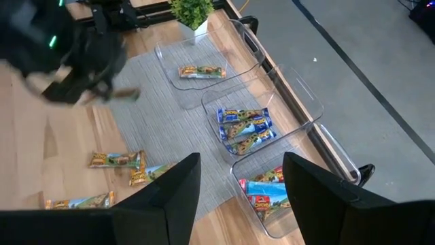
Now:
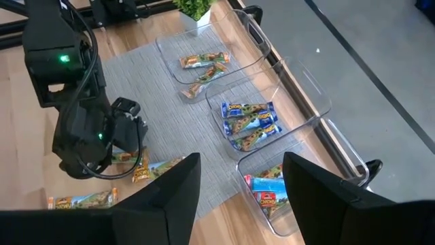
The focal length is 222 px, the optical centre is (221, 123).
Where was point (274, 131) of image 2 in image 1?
[268, 136]
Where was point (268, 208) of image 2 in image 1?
[262, 212]
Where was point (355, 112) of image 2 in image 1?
[352, 120]
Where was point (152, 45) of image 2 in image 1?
[151, 53]
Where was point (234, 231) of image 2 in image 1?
[229, 234]
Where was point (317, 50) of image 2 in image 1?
[314, 59]
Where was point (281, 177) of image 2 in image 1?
[276, 181]
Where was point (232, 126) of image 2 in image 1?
[227, 131]
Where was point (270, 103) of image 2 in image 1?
[265, 109]
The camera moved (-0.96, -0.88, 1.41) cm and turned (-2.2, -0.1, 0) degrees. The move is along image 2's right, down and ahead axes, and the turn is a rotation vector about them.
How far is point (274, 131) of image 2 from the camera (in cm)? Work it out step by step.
Match in image 1: (268, 136)
Lens distortion: small
With the camera's turn undone = (268, 136) rotated by (2.2, 0.1, 0) degrees = (268, 127)
Disparity in x = 268 - 274 = -6 px, too small to triangulate
Depth by eye ~ 55.3 cm
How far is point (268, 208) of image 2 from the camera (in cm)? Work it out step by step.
Match in image 1: (262, 212)
Lens distortion: small
With the camera's turn undone = (262, 212) rotated by (2.2, 0.1, 0) degrees = (262, 202)
Disparity in x = 262 - 268 = -6 px, too small to triangulate
Depth by eye ~ 45.4 cm
